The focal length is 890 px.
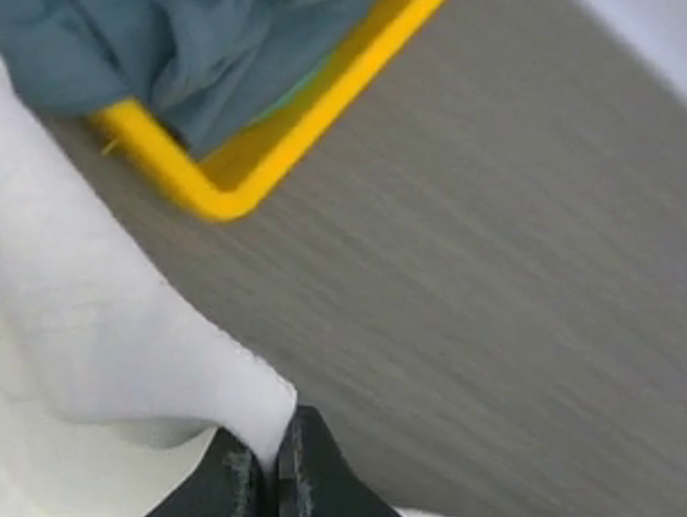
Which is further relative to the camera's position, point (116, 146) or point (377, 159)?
point (377, 159)

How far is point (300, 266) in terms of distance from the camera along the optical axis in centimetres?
49.6

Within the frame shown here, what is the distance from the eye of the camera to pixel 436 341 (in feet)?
1.749

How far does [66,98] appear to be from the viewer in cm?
38.1

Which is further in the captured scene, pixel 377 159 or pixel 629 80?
pixel 629 80

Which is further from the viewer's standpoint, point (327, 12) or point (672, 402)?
point (672, 402)

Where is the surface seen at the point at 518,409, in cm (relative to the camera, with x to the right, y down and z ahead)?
(10.8, 9.4, 55.5)

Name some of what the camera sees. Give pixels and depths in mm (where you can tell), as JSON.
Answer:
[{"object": "pinched cloth", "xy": [57, 298]}, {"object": "yellow bin", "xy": [318, 82], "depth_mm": 466}]

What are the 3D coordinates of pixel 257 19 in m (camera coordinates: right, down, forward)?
(-0.042, -0.116, 0.441)

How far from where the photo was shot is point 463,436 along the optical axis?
53.1 centimetres

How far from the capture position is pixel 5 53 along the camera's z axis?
1.218ft

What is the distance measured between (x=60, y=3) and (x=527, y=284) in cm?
32.9

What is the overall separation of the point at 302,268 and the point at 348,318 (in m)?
0.039

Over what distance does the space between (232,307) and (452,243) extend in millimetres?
153

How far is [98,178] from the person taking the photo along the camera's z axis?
1.467ft

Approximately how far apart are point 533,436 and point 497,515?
2.22 inches

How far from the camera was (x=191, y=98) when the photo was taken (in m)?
0.415

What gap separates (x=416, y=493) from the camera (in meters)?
0.508
